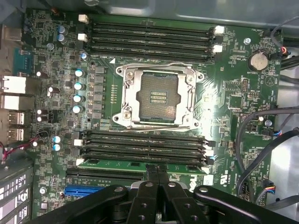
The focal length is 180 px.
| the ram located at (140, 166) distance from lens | 7.9 in |
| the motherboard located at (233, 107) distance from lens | 8.6 in |
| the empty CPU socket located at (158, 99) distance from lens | 8.4 in |
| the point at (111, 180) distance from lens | 8.6 in |
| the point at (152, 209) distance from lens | 3.1 in |
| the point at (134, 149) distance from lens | 8.5 in |
